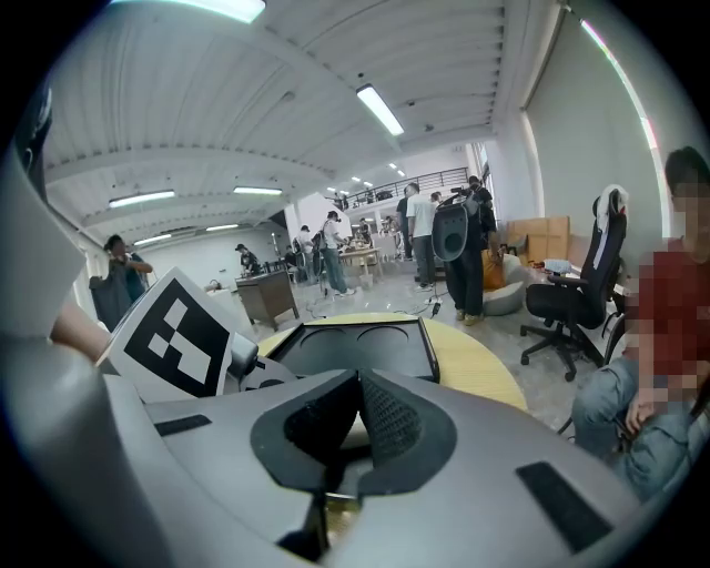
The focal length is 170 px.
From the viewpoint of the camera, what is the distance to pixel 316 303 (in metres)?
3.020

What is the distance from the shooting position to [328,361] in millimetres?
241

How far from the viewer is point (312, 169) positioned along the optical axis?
134.92 inches

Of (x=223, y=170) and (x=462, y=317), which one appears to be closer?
(x=462, y=317)

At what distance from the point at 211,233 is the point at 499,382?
6.703 m

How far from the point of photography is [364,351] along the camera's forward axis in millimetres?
254

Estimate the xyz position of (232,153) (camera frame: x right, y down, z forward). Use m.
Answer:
(-2.099, -2.257, 1.931)

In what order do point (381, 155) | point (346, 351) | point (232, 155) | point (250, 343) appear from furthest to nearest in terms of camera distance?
point (381, 155)
point (232, 155)
point (346, 351)
point (250, 343)

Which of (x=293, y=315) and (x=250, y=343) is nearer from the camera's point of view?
(x=250, y=343)

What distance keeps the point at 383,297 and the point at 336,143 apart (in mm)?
3092

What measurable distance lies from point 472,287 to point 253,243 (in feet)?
19.289

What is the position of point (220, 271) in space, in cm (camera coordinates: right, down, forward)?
(-446.0, -58.7, 448.5)

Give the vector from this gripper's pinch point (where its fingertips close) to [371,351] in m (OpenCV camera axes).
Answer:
(0.026, 0.043, 0.145)

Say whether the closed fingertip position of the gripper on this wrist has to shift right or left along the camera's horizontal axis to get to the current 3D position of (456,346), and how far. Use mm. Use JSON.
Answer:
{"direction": "right", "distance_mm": 219}

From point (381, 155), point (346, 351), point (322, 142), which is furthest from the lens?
point (381, 155)

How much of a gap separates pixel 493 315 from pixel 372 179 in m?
5.017

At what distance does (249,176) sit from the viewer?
288.1cm

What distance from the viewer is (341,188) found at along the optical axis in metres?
5.063

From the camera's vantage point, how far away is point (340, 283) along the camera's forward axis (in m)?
3.197

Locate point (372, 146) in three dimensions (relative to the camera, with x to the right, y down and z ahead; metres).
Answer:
(0.284, -3.062, 2.963)

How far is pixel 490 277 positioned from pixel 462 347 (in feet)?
6.502

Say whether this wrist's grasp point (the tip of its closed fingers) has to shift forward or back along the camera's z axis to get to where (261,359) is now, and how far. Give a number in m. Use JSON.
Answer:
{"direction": "forward", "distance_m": 0.040}

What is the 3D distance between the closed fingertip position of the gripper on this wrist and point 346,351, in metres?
0.160

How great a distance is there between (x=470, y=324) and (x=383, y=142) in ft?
12.196

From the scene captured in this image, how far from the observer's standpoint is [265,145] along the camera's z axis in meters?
2.136

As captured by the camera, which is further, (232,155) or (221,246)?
(221,246)

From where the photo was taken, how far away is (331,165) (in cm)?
352.3
